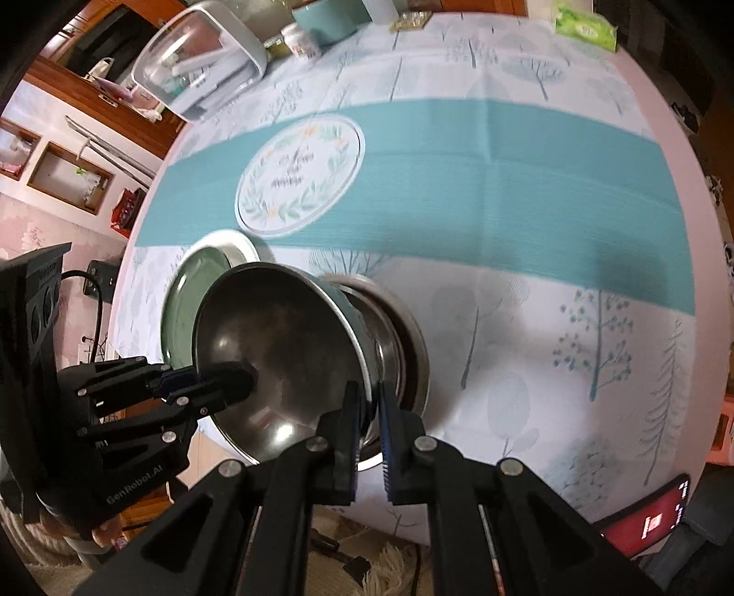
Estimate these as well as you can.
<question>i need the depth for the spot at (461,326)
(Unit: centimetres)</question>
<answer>about 22.1 centimetres</answer>
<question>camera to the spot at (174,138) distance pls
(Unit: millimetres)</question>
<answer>about 1019 millimetres</answer>
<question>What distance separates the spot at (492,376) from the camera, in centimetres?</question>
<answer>about 20.5 centimetres</answer>
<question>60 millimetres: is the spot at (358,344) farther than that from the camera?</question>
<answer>yes</answer>
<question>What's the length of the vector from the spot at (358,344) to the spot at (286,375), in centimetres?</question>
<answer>about 6.5 centimetres</answer>
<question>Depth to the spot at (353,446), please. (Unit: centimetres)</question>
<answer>about 8.0 centimetres</answer>
